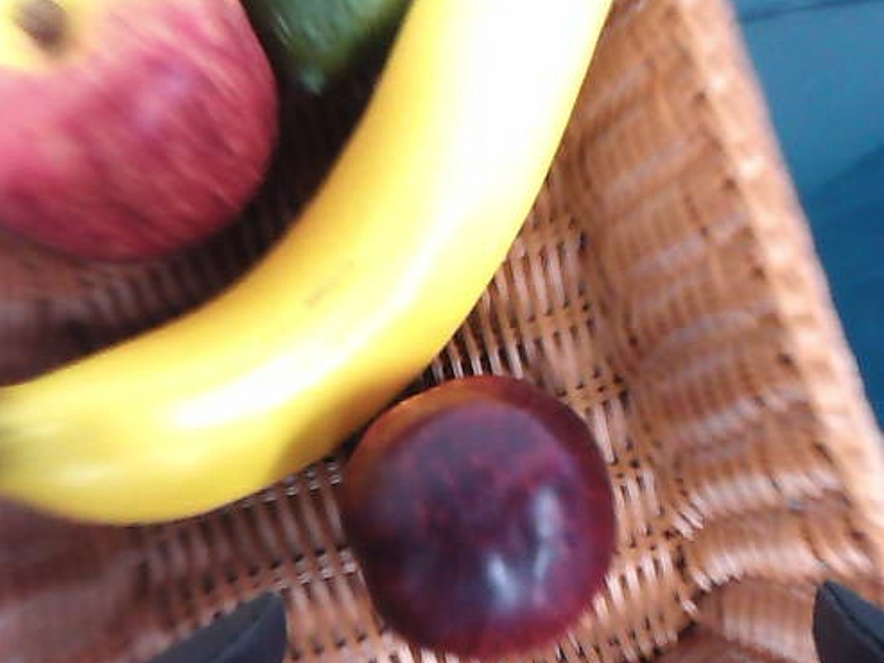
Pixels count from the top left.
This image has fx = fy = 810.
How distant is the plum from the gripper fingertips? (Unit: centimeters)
3.5 cm
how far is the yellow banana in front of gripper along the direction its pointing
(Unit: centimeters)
5.9 cm
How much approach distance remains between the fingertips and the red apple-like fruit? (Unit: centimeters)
5.3 cm
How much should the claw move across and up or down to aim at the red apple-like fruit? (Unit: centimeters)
8.0 cm left, 6.9 cm up
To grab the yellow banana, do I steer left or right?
Left
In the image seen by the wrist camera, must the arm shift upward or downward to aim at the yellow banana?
Up
